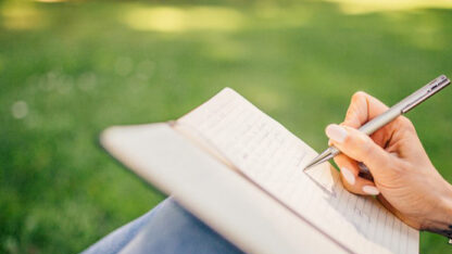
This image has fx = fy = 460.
| physical length of the pen clip at column 427, row 92 | 1.6 in |
| camera proximity the silver pen at column 389, row 115 vs the notebook page at column 306, row 190 | the notebook page |
